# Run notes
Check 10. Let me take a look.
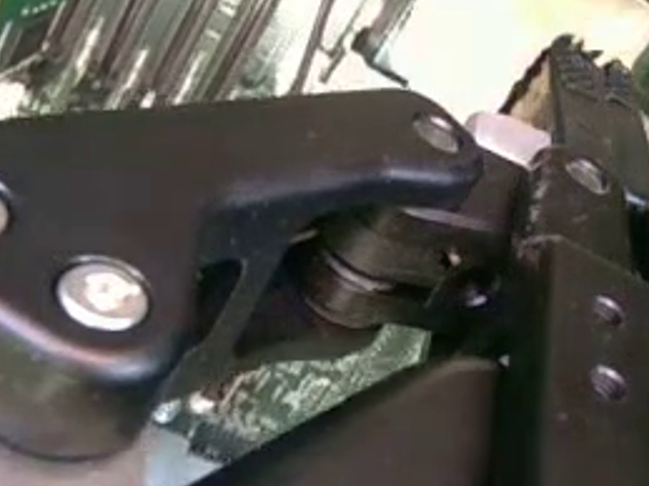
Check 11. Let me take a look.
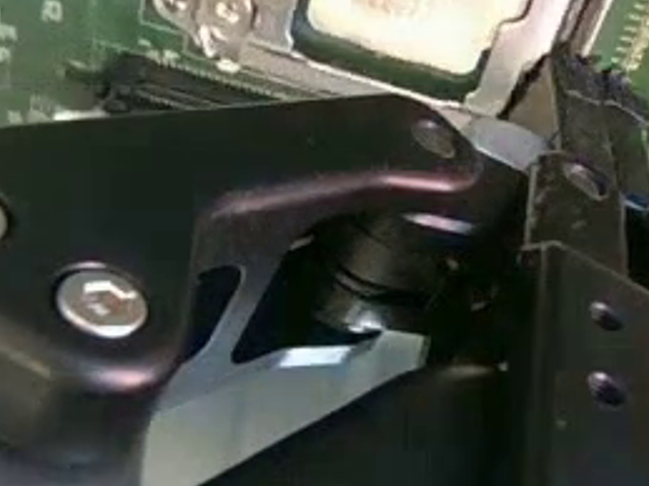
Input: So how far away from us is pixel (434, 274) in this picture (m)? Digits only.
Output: 0.11
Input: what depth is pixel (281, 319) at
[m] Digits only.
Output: 0.11
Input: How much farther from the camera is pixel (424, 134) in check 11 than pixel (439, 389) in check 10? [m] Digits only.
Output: 0.03
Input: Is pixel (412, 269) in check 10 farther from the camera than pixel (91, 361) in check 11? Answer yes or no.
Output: yes
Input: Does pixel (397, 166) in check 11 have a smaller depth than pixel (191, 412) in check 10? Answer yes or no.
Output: yes
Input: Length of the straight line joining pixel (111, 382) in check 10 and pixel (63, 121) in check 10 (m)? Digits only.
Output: 0.03
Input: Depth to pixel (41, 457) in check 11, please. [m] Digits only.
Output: 0.07
